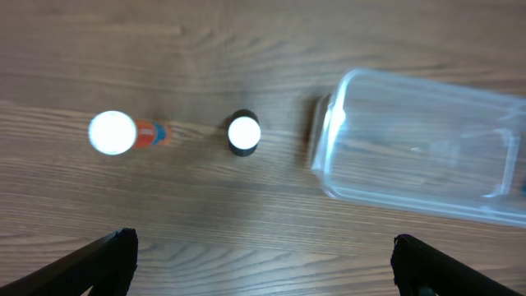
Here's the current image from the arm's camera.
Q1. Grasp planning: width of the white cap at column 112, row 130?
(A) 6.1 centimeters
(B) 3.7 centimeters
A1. B

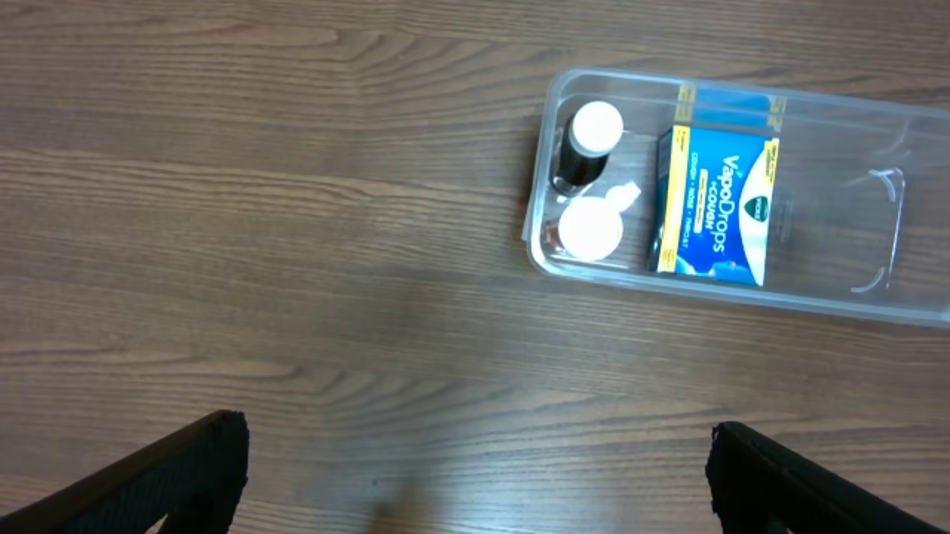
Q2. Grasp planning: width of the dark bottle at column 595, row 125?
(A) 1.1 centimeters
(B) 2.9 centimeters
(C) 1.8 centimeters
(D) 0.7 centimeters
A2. B

